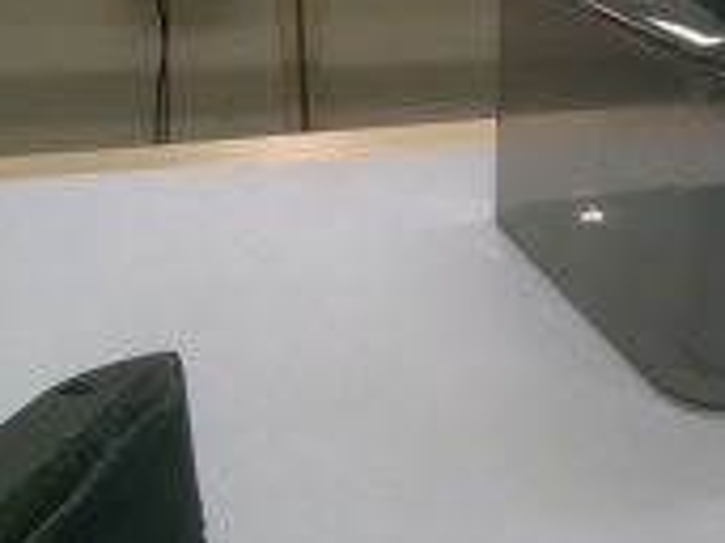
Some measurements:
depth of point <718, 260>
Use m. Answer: about 0.233 m
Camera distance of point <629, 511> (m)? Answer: about 0.219 m
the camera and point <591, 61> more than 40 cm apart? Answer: no
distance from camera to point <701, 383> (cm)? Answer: about 25.0 cm
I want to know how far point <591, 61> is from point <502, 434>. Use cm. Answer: about 11.6 cm
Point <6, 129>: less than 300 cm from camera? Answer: yes
